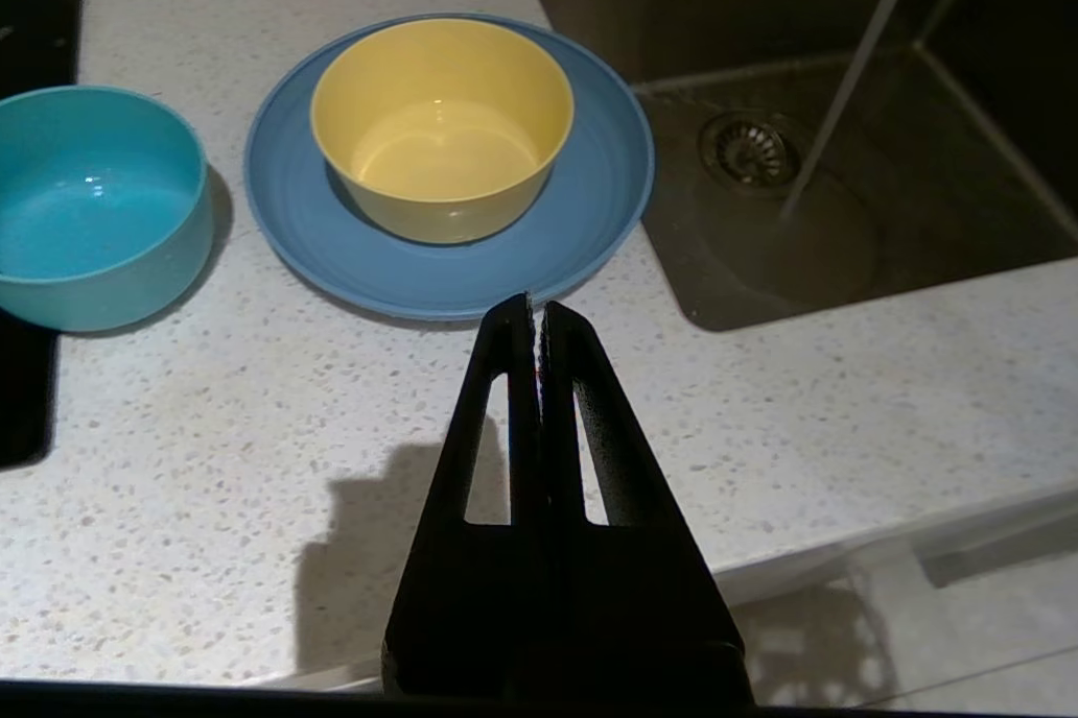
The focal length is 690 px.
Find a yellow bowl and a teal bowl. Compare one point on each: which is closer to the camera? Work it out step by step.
Yellow bowl: at (441, 123), depth: about 38.3 cm
Teal bowl: at (66, 201), depth: about 34.7 cm
Compare the depths: 34.7 < 38.3
Answer: teal bowl
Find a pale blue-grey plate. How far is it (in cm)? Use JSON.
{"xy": [598, 207], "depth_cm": 34.9}
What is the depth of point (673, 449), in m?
0.302
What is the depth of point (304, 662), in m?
0.255
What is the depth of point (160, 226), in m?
0.345
